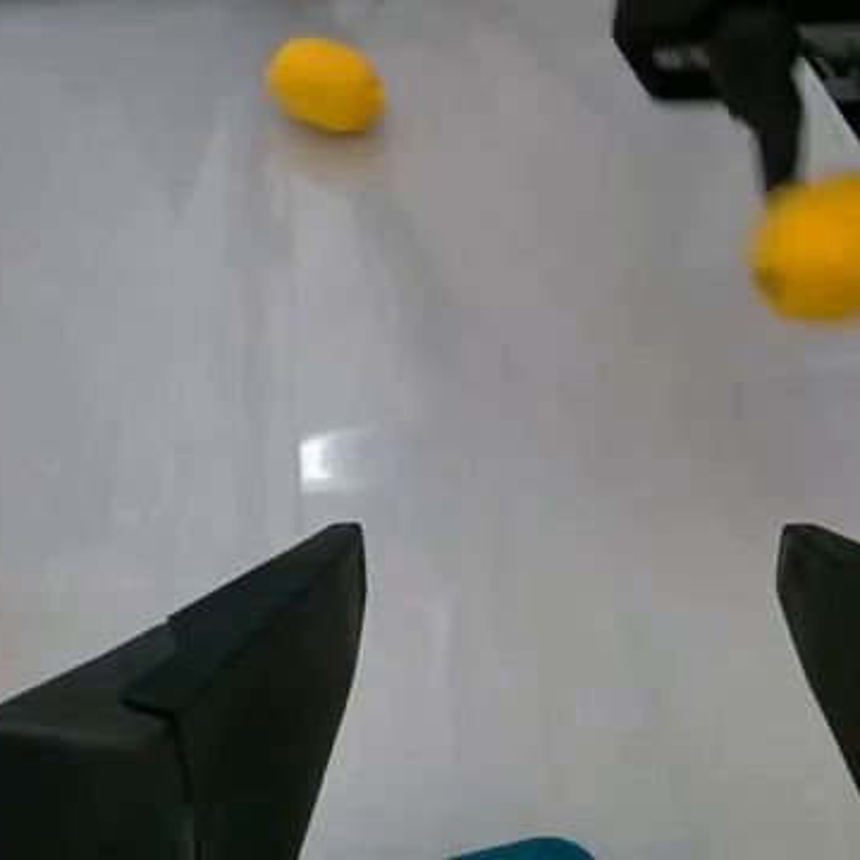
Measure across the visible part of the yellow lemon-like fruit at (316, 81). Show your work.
Real size ≈ 6.7 cm
Edge pixels: (271, 66), (382, 103)
Size in pixels = √((382 − 271)² + (103 − 66)²) = 117 px
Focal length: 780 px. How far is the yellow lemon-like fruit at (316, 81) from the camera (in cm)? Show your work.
Depth = focal length × real size / size in pixels = 780 × 6.7 / 117 = 44.7 cm
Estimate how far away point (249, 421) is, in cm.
36.3
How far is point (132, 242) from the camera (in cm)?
42.3
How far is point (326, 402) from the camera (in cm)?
37.0
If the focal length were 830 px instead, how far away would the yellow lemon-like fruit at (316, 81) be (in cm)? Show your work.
Depth = focal length × real size / size in pixels = 830 × 6.7 / 117 = 47.5 cm
